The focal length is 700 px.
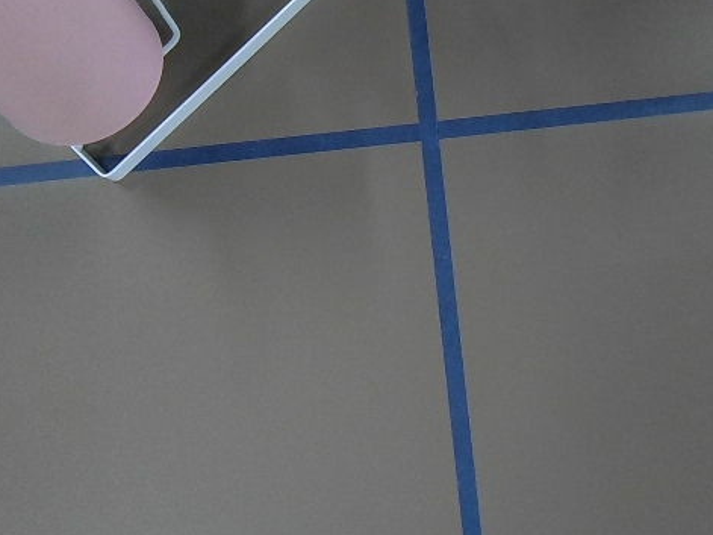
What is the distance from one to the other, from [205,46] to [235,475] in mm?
231

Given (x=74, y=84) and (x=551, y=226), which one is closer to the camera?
(x=74, y=84)

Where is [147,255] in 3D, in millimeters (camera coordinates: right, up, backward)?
(-111, 7, -386)

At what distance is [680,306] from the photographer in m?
0.36

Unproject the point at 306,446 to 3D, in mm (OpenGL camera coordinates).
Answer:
(-26, -95, -376)

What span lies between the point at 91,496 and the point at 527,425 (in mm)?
234

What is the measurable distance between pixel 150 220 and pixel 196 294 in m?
0.05

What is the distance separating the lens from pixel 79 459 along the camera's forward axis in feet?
1.26

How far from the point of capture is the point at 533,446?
0.37m

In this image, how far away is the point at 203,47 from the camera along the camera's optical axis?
388mm

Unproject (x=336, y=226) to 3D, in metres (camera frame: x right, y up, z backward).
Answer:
(-0.010, 0.022, -0.380)

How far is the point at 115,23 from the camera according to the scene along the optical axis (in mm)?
291

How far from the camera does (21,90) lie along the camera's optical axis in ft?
0.92

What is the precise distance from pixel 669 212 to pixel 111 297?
0.30 meters

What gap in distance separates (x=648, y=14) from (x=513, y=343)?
7.60 inches

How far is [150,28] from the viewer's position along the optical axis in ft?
1.07

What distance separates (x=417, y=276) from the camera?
1.232 ft

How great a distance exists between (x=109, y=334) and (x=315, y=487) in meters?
0.14

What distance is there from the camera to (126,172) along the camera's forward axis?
0.39m

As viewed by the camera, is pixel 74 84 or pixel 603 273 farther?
pixel 603 273
